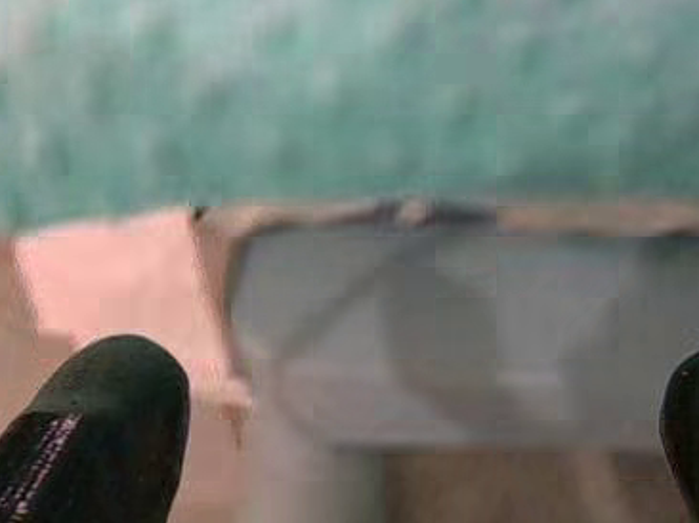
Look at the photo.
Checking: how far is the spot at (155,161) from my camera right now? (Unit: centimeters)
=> 17.7 centimeters
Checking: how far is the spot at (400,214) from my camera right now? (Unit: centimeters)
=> 18.5 centimeters
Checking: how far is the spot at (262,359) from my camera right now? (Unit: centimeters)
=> 20.7 centimeters
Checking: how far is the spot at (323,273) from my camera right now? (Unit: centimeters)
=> 20.5 centimeters
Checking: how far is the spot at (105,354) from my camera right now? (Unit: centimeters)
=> 9.3 centimeters
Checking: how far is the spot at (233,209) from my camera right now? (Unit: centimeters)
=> 18.2 centimeters
